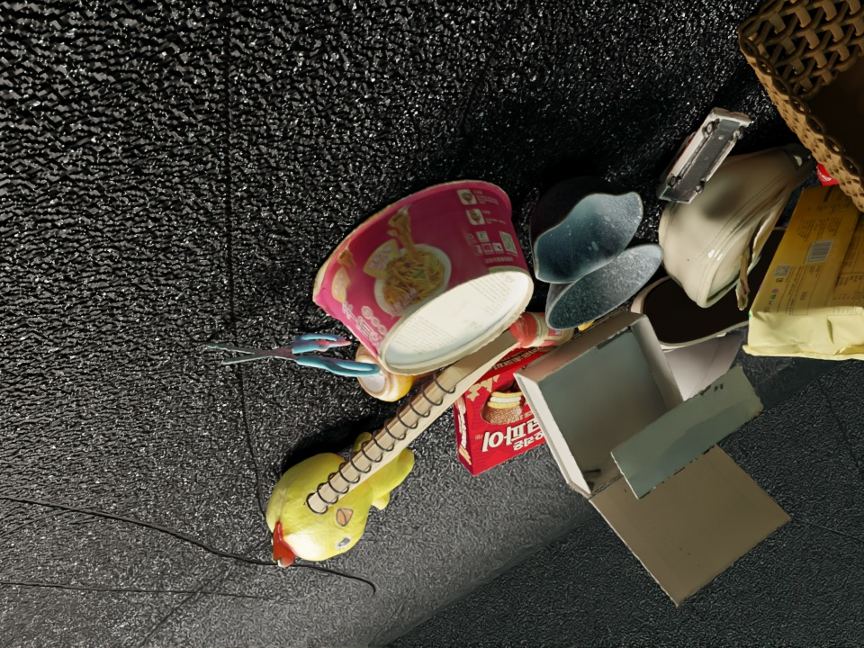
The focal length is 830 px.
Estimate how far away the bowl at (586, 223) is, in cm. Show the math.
Opposite edges: (530, 219), (642, 219)
Real size across the line of sight ≈ 9.7 cm
Apparent size = 642 - 530 = 112 px
Depth = focal length × real size / apparent size = 830 × 9.7 / 112 = 71.9 cm
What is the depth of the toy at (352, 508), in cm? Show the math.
Opposite edges: (278, 565), (412, 451)
Real size across the line of sight ≈ 20.2 cm
Apparent size = √((412 - 278)² + (565 - 451)²) = 176 px
Depth = focal length × real size / apparent size = 830 × 20.2 / 176 = 95.3 cm
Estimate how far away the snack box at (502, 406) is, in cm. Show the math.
Opposite edges: (548, 349), (472, 474)
Real size across the line of sight ≈ 18.0 cm
Apparent size = √((548 - 472)² + (474 - 349)²) = 146 px
Depth = focal length × real size / apparent size = 830 × 18.0 / 146 = 102.3 cm
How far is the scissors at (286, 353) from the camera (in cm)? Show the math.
Opposite edges: (205, 346), (377, 364)
Real size across the line of sight ≈ 13.4 cm
Apparent size = √((377 - 205)² + (364 - 346)²) = 173 px
Depth = focal length × real size / apparent size = 830 × 13.4 / 173 = 64.3 cm
